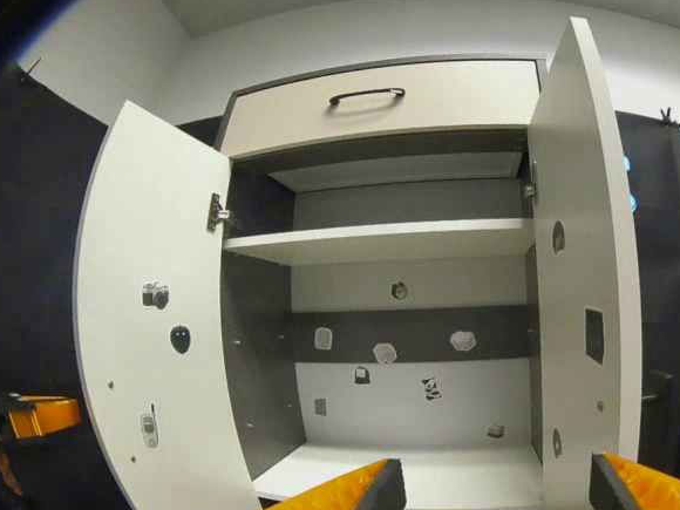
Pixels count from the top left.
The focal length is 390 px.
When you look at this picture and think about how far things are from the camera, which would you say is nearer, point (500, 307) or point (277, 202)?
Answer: Point (500, 307)
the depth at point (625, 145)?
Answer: 87.1 centimeters
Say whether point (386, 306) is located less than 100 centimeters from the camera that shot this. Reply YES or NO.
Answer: YES
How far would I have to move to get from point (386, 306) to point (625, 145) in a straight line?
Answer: 91.9 centimeters
